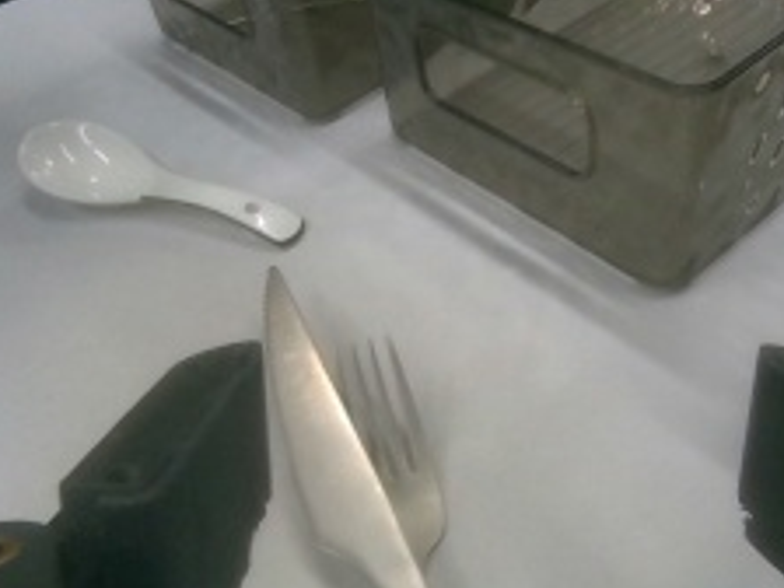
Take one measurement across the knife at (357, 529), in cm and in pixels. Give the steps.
Physical span ≈ 1.9 cm
Opposite edges: (323, 546), (392, 513)
Apparent span = √((392 - 323)² + (546 - 513)²) = 76 px
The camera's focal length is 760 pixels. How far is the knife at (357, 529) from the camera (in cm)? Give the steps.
Depth = focal length × physical span / apparent span = 760 × 1.9 / 76 = 19.0 cm
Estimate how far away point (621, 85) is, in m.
0.208
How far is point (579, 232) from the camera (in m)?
0.264
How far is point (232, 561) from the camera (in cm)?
8.6
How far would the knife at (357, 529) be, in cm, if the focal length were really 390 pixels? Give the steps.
Depth = focal length × physical span / apparent span = 390 × 1.9 / 76 = 9.8 cm
